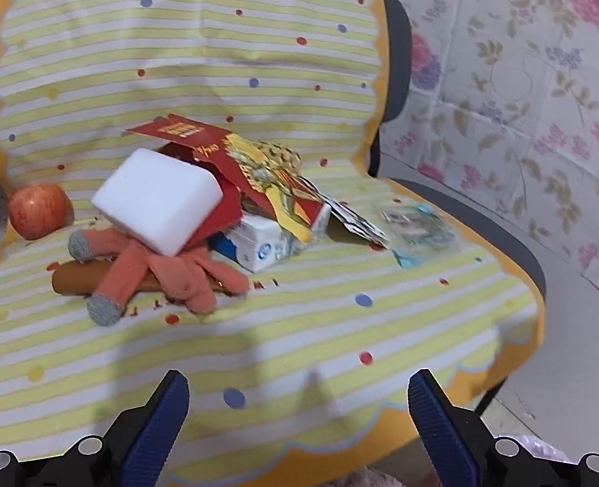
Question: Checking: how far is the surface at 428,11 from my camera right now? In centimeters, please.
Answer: The surface at 428,11 sits about 62.0 centimeters away.

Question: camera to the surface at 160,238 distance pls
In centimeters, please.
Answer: Approximately 23.1 centimeters.

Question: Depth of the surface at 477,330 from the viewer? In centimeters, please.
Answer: Approximately 27.2 centimeters.

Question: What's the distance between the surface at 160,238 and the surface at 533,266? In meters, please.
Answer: Looks like 0.427 meters.

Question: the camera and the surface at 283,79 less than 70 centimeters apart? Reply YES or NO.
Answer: YES.

